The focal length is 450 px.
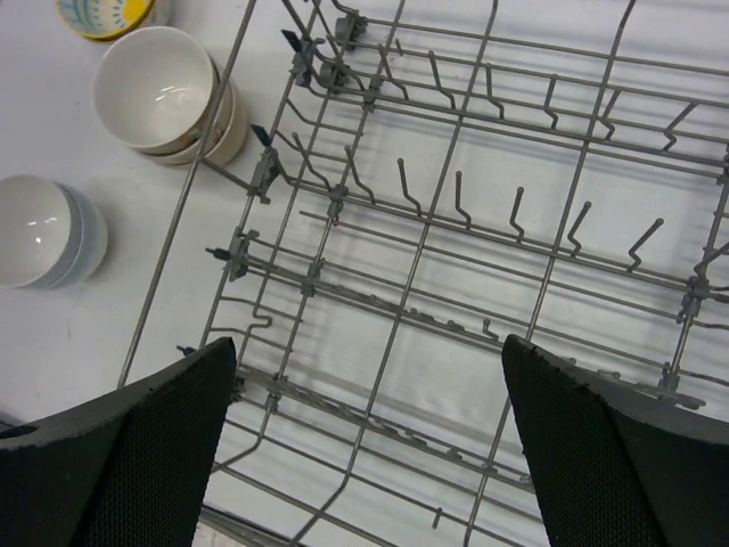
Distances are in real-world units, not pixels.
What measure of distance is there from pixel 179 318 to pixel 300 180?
7.99 inches

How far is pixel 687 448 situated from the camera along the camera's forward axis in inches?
2.48

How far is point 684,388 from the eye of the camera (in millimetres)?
355

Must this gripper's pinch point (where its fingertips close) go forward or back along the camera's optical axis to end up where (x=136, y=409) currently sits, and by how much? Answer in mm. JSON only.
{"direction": "back", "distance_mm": 63}

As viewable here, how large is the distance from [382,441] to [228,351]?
30.4 cm

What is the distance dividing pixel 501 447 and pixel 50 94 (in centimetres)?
67.8

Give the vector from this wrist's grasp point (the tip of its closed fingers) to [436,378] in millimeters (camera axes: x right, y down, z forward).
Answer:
(58, 70, 253)

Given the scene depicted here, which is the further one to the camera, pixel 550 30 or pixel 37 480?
pixel 550 30

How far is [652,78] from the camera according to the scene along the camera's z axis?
0.383 meters

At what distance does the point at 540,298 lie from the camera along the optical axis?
0.377m

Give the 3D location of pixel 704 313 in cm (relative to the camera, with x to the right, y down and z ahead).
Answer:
(26.6, 2.7, 35.5)

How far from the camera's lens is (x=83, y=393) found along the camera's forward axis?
1.669 feet

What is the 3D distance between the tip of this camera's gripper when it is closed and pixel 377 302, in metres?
0.266

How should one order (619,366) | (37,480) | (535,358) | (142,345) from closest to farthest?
(37,480) < (535,358) < (619,366) < (142,345)

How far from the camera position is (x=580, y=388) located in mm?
96

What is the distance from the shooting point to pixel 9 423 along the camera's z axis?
535 mm

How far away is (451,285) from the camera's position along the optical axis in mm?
407

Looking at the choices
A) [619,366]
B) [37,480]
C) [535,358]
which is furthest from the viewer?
[619,366]

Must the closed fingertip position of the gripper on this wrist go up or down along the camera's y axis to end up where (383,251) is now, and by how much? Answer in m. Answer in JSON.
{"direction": "up", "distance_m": 0.046}

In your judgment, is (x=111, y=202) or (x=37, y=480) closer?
(x=37, y=480)

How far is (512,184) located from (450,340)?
0.151 meters

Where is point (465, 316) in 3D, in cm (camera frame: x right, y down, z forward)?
(8.2, 3.2, 40.2)

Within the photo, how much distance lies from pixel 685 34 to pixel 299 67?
0.333 meters

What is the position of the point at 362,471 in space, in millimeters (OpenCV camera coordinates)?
(-10, 178, 416)

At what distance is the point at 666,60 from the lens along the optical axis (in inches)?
15.00

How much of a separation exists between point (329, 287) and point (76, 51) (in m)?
0.473
